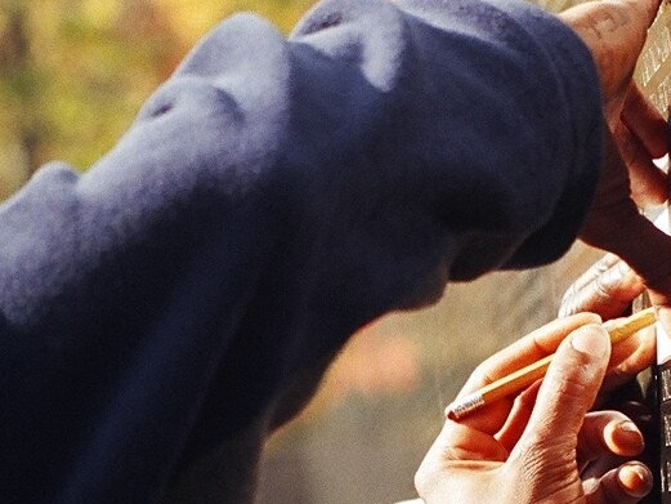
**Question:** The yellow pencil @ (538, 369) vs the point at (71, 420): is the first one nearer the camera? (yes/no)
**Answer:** no

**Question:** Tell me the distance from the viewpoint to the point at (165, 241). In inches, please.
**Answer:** 31.8

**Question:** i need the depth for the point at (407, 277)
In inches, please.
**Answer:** 33.6

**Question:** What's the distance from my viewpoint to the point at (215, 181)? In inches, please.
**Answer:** 31.9

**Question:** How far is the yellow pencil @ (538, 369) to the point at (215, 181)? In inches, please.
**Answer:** 12.2

